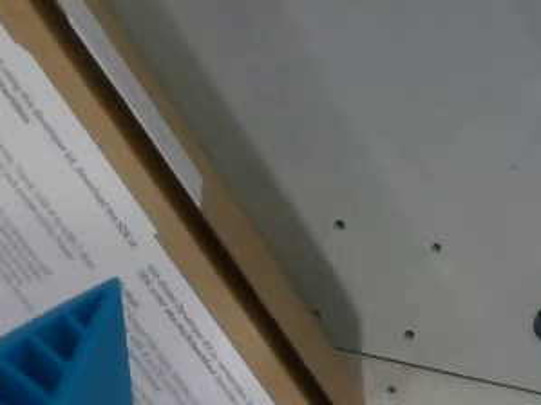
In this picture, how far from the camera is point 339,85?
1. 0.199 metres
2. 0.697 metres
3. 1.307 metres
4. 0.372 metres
4.
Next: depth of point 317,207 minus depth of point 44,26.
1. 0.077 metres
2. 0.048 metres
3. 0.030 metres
1.
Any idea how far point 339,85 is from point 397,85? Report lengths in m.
0.019 metres
